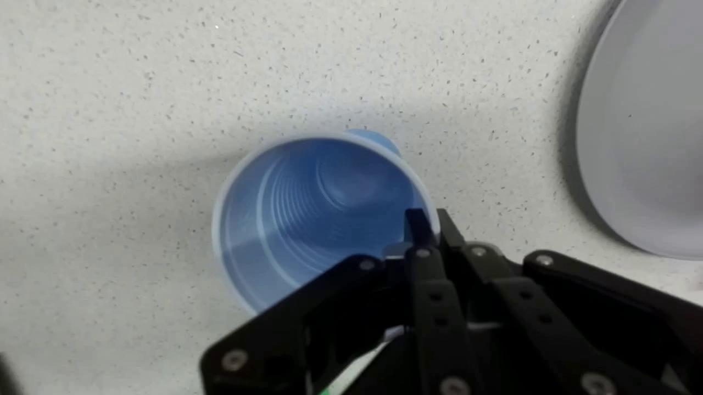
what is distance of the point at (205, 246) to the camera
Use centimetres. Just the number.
32.2

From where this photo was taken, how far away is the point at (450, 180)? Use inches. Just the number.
12.2

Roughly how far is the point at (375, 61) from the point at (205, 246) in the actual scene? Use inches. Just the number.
7.7

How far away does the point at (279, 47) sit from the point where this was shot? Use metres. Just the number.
0.267

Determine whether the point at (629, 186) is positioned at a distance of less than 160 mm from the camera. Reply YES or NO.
NO

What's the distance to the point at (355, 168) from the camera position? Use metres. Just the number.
0.258

